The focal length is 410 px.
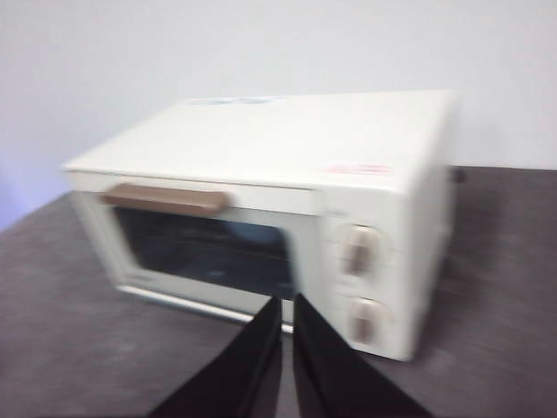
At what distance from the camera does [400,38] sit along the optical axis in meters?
0.601

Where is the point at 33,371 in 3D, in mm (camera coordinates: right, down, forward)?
(-276, 184, 464)

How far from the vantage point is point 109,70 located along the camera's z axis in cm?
86.0

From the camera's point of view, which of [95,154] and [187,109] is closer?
[95,154]

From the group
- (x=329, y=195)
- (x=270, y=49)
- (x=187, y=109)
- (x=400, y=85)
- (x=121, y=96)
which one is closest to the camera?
(x=329, y=195)

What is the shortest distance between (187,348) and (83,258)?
0.977ft

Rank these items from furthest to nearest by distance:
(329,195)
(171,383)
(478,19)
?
(478,19)
(171,383)
(329,195)

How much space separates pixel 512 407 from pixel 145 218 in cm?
39.2

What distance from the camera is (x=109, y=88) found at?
0.889 m

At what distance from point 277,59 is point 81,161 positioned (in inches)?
15.78

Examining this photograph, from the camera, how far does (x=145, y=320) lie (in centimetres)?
50.1

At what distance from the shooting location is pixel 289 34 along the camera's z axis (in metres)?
0.663

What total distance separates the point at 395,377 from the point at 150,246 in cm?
29.4

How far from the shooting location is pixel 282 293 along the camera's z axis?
39.1 cm

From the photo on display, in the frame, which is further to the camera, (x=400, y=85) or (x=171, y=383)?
(x=400, y=85)

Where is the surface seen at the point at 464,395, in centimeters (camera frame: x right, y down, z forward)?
(16.0, 16.1, 34.7)

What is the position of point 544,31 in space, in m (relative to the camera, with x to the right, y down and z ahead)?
(0.347, -0.231, 0.523)

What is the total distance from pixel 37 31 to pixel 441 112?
0.892m

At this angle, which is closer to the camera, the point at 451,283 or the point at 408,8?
the point at 451,283

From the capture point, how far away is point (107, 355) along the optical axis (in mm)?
464

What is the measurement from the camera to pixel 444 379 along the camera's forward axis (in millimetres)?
363

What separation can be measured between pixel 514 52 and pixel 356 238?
0.437 m

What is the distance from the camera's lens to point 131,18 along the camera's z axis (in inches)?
29.75
